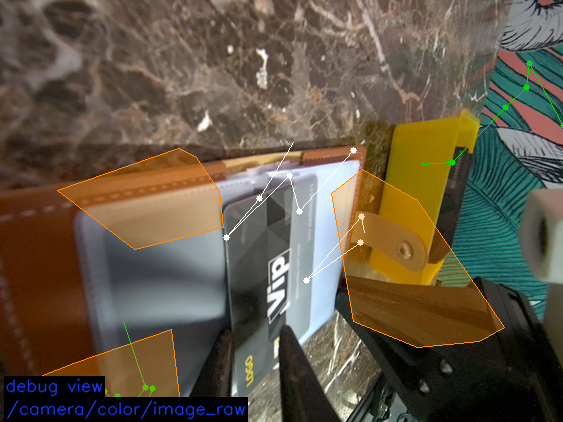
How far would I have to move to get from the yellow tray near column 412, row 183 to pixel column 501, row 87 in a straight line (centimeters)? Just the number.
56.7
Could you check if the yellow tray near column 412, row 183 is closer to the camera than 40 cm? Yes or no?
Yes.
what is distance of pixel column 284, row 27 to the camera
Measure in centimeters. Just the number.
8.9
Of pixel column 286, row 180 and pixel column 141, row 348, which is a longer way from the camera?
pixel column 286, row 180
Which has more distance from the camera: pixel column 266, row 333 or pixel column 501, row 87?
pixel column 501, row 87
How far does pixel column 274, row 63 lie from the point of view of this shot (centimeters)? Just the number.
9.0
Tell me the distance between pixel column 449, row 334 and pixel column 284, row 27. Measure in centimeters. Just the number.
15.9
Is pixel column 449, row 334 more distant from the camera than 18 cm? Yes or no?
No.
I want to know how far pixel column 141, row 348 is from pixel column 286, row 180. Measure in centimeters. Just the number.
7.1
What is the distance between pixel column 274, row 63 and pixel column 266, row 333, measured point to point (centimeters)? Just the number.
10.6
